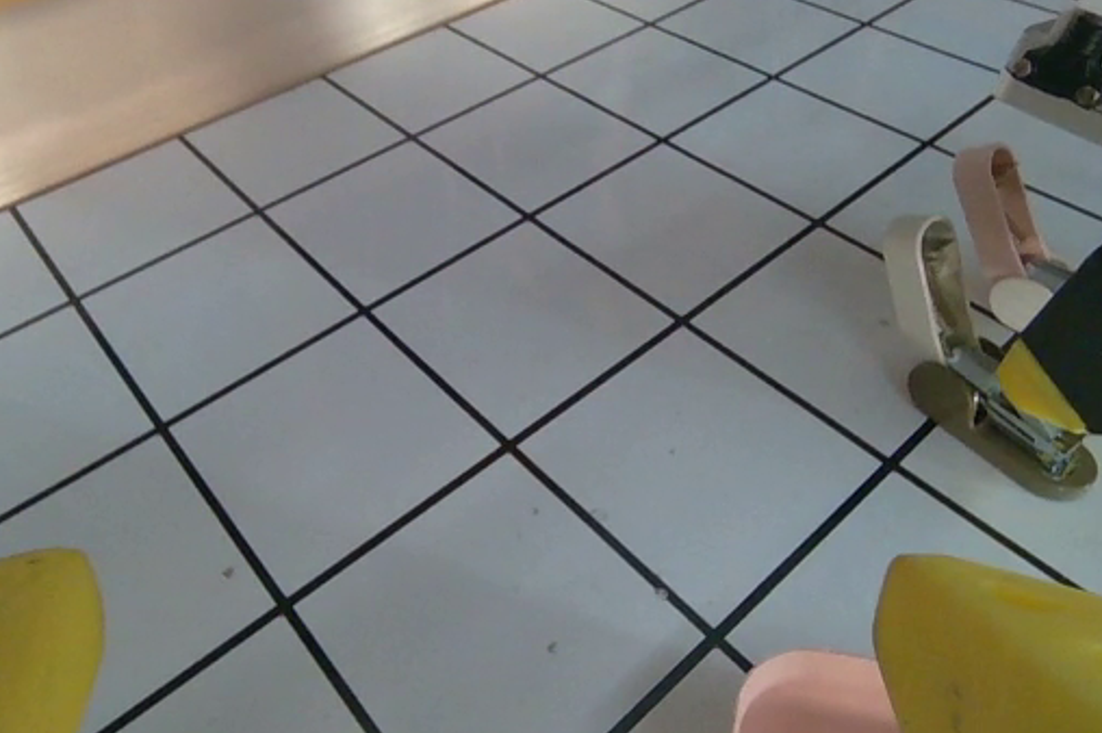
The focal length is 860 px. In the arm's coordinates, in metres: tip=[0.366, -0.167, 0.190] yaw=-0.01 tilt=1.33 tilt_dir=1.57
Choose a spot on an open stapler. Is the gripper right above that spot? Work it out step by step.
Open stapler: at (998, 402)
Where the gripper would land: below the image
Error right in the image: about 0.178 m
Error up in the image: about 0.158 m
Image right, in the arm's axes = (cos(yaw), sin(yaw)) = (cos(-0.01), sin(-0.01)) = (1.000, -0.010)
Image up, in the arm's axes = (-sin(yaw), cos(yaw)) = (0.010, 1.000)
Move = error right * image right + error up * image up = 0.178 * (1.000, -0.010) + 0.158 * (0.010, 1.000) = (0.180, 0.156) m
Target = tip + move = (0.366, -0.167) + (0.180, 0.156) = (0.546, -0.011) m
Distance to move = sqrt(0.180^2 + 0.156^2) = 0.238 m
Lined up (within 0.02 m)? 0.238 >= 0.02, so no
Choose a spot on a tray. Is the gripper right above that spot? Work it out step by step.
Tray: at (816, 725)
Where the gripper would land: below the image
Error right in the image: about 0.084 m
Error up in the image: about 0.053 m
Image right, in the arm's axes = (cos(yaw), sin(yaw)) = (cos(-0.01), sin(-0.01)) = (1.000, -0.010)
Image up, in the arm's axes = (-sin(yaw), cos(yaw)) = (0.010, 1.000)
Move = error right * image right + error up * image up = 0.084 * (1.000, -0.010) + 0.053 * (0.010, 1.000) = (0.085, 0.052) m
Target = tip + move = (0.366, -0.167) + (0.085, 0.052) = (0.451, -0.115) m
Distance to move = sqrt(0.085^2 + 0.052^2) = 0.100 m
Lined up (within 0.02 m)? 0.100 >= 0.02, so no
